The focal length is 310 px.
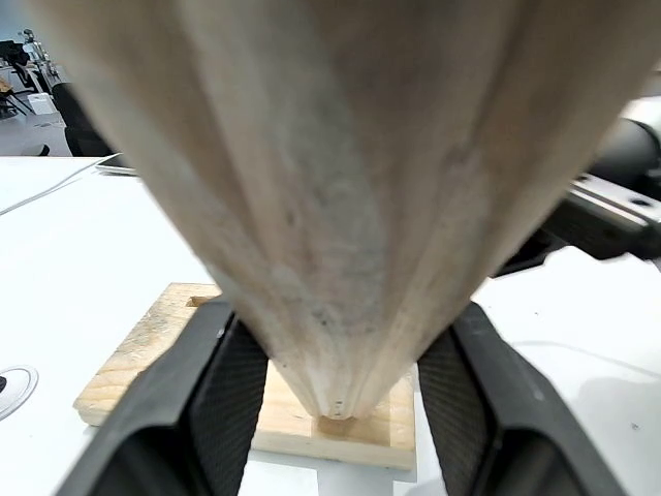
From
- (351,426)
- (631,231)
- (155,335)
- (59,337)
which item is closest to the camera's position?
(631,231)

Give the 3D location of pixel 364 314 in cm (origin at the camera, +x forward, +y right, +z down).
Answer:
(6.1, 0.5, 0.9)

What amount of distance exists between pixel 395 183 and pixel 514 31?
2.0cm

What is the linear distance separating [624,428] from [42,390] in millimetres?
419

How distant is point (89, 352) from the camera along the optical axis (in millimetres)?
271

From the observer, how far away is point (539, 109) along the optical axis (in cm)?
3.7

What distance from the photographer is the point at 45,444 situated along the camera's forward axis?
210 millimetres

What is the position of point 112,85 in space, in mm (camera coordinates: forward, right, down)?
(36, -26, -22)

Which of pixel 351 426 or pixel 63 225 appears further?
pixel 63 225

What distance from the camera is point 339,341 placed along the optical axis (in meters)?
0.067

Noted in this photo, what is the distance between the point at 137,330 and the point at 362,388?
0.657 ft

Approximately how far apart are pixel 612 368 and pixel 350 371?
25.6 cm

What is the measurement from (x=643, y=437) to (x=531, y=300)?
123mm

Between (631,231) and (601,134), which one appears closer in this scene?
(601,134)

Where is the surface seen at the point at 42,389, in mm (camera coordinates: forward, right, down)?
(245, -233, 94)

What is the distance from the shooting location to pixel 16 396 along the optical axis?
0.241m

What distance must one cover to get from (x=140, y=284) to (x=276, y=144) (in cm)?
36.2

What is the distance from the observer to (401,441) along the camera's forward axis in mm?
161

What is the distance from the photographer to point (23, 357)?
0.272 metres

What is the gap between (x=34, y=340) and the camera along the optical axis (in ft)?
0.939

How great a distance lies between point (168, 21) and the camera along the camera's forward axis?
0.034 metres

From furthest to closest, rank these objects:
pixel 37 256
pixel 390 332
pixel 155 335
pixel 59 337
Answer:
1. pixel 37 256
2. pixel 59 337
3. pixel 155 335
4. pixel 390 332

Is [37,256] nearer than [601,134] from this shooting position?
No
